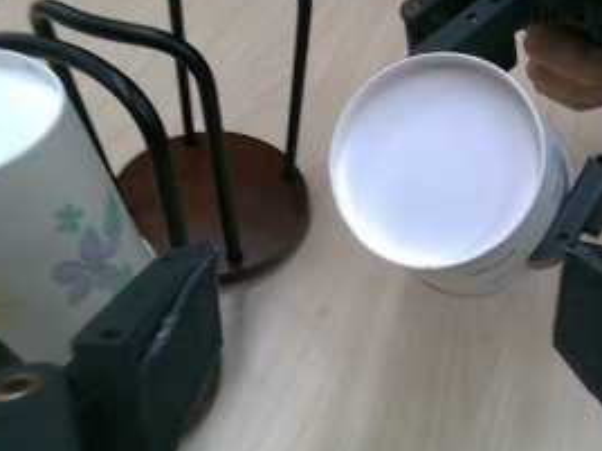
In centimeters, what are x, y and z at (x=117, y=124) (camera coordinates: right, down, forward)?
(-11.6, -6.4, 32.4)

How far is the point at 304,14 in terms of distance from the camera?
213 millimetres

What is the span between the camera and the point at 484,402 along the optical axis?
0.700 feet

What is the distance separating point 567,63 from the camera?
0.608 ft

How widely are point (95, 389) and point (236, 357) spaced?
16.2cm

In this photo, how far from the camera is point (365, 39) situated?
412 mm

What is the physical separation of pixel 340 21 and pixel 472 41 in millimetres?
280

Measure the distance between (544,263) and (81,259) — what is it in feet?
0.447

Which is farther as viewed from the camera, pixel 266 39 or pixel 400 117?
pixel 266 39

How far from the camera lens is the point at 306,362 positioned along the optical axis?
0.734 feet

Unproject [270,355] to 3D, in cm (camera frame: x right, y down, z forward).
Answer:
(-1.3, 6.0, 22.5)

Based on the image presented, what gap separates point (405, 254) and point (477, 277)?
2.8 centimetres

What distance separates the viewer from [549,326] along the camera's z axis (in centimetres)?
24.0

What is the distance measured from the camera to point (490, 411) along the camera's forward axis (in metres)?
0.211

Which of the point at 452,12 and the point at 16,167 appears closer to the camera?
the point at 16,167

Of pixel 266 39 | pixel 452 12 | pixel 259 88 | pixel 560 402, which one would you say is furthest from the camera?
pixel 266 39

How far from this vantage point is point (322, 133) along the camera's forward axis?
0.329 meters

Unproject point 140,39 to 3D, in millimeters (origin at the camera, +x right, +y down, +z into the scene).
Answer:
(-49, -57, 155)

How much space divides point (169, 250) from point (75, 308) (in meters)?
0.108

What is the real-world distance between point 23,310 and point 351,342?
14.3 cm

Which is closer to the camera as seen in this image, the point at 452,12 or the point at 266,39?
the point at 452,12

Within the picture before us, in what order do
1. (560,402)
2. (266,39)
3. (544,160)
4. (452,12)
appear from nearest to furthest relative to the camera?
(544,160) < (452,12) < (560,402) < (266,39)

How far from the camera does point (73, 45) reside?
0.476 feet
